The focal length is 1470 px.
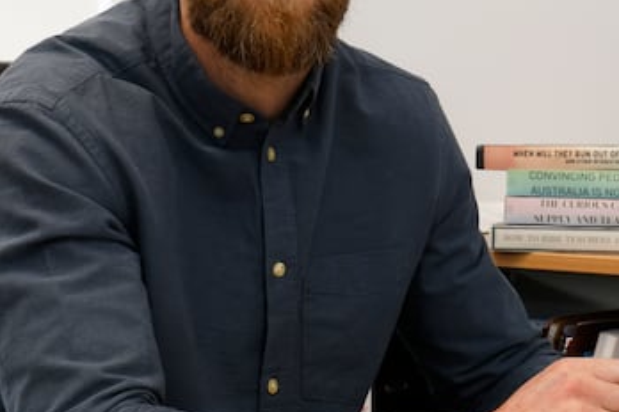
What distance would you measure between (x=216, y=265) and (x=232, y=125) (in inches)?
5.2

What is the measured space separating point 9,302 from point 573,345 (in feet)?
2.76

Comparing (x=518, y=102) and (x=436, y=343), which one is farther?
(x=518, y=102)

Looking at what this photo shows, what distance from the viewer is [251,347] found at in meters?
1.35

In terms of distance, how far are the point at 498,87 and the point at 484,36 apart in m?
0.09

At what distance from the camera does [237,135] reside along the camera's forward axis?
1356mm

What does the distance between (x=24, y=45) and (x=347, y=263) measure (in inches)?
43.1

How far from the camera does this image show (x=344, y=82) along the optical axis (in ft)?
4.89

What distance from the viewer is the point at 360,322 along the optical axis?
55.7 inches

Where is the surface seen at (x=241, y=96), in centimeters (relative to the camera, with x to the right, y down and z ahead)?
(-7, -10, 139)

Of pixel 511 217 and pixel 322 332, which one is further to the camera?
pixel 511 217

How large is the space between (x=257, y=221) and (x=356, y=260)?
0.12m

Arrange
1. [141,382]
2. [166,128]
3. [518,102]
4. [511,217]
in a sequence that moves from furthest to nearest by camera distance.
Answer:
[518,102], [511,217], [166,128], [141,382]

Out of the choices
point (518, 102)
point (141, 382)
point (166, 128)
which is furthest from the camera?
point (518, 102)

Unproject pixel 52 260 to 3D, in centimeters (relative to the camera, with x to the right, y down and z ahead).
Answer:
(-20, 4, 116)

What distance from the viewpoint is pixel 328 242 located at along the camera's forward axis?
1.40m

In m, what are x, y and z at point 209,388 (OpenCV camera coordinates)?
(-0.09, 0.16, 1.33)

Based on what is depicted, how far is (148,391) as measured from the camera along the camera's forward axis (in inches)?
43.7

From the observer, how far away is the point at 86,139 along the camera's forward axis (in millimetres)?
1250

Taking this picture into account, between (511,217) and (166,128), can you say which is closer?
(166,128)

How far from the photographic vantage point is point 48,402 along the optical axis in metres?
1.10

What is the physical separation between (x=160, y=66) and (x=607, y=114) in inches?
38.4

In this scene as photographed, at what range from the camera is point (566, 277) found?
1987 millimetres
